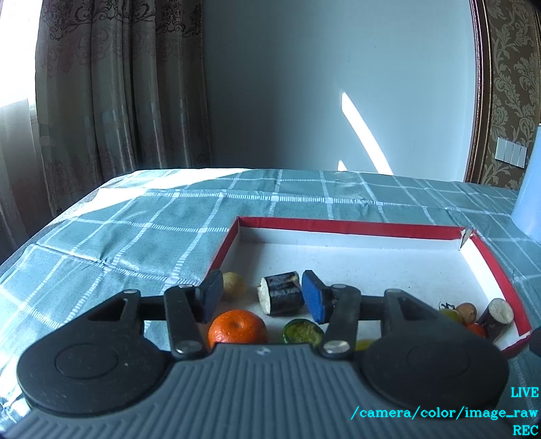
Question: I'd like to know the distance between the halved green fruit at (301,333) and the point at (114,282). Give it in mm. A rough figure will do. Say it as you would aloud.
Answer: two hundred thirteen millimetres

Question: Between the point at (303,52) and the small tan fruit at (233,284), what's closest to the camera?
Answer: the small tan fruit at (233,284)

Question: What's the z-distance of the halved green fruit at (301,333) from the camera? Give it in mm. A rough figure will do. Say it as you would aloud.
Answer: one hundred sixty-four millimetres

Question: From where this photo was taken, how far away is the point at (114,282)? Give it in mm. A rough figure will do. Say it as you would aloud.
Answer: two hundred forty-four millimetres

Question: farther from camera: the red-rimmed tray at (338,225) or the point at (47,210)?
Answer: the point at (47,210)

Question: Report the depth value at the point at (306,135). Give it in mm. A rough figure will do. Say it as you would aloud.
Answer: one thousand seventy millimetres

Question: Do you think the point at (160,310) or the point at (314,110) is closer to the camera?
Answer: the point at (160,310)

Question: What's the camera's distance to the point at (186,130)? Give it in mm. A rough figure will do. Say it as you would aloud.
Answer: one thousand one hundred ten millimetres

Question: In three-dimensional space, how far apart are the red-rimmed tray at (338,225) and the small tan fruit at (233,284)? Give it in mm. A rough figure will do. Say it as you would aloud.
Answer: one hundred forty-eight millimetres

